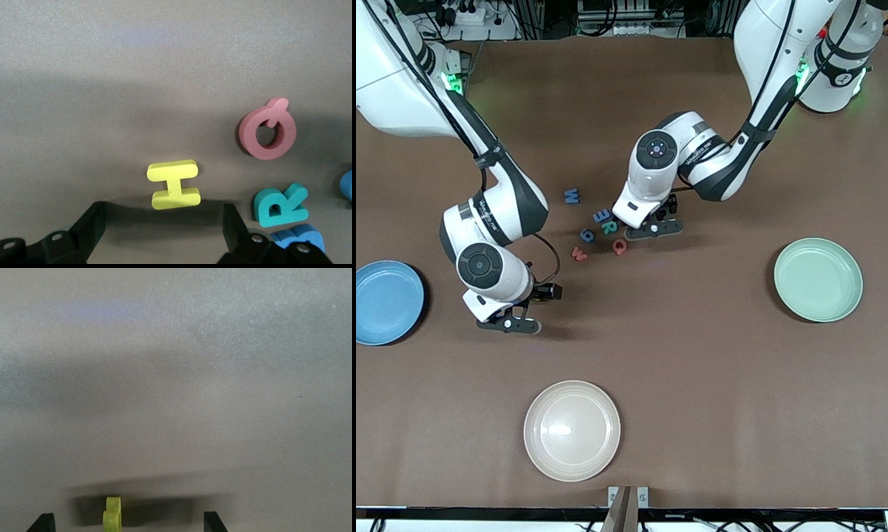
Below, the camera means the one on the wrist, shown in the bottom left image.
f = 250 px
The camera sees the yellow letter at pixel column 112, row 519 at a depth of 13.9 centimeters.
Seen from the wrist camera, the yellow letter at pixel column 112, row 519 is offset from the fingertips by 0.8 centimeters left.
